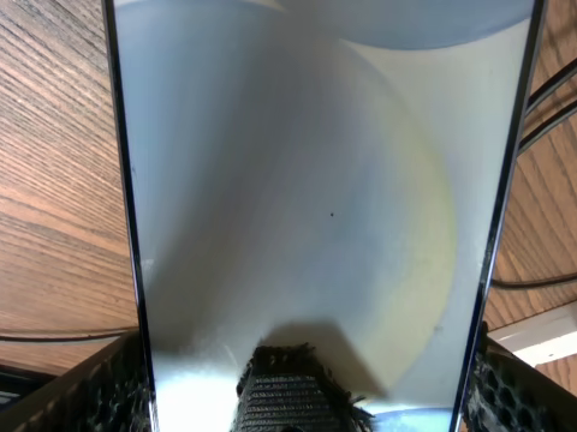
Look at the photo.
### How much distance separates the camera from the surface at x=510, y=273?
10.6 inches

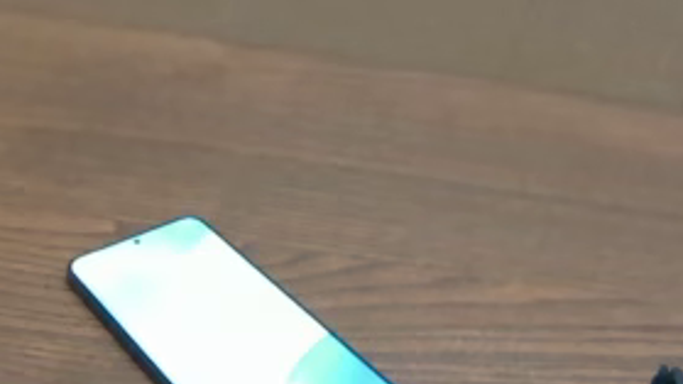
### How much distance separates the camera from the surface at x=334, y=138?
20.2 inches

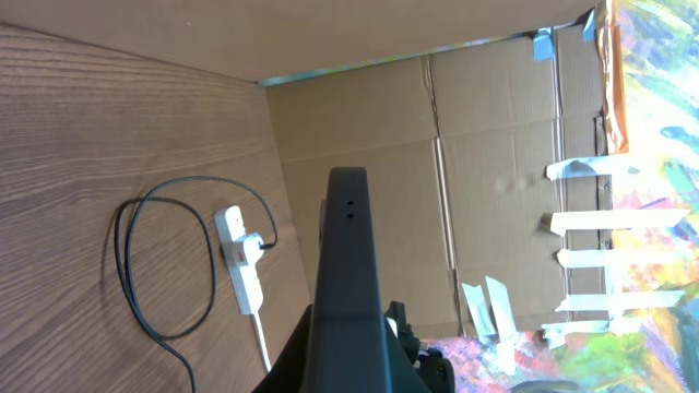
### How much distance separates the camera from the surface at x=571, y=154?
35.6 inches

